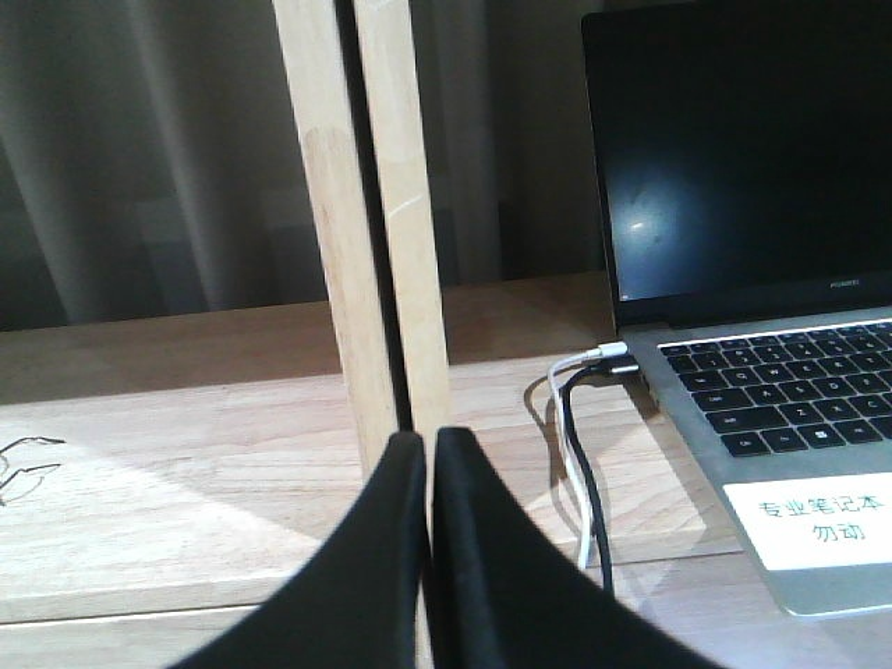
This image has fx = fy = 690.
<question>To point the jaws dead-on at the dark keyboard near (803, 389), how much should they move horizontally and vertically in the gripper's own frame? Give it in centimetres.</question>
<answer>20.9 centimetres right / 11.2 centimetres down</answer>
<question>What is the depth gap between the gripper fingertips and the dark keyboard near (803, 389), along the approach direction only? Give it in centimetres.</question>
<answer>~23.7 centimetres</answer>
